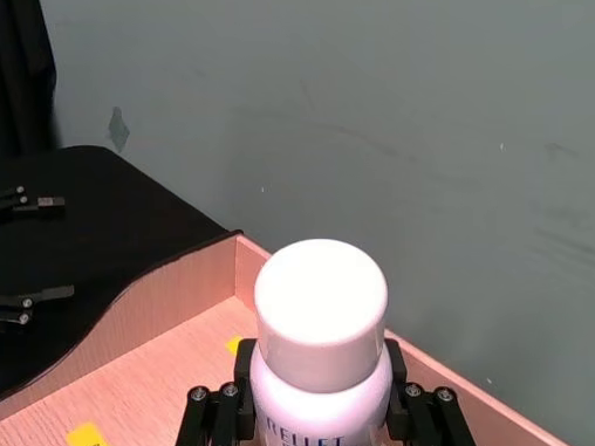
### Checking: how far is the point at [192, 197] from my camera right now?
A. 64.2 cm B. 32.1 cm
A

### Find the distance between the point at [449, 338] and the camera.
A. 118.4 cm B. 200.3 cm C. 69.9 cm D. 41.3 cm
D

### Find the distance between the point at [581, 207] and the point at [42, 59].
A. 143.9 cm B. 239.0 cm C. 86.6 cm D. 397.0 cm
C

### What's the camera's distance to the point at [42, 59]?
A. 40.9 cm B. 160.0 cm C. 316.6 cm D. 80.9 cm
D

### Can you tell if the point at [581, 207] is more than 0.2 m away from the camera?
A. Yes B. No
A

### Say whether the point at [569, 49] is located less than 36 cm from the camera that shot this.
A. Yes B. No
A

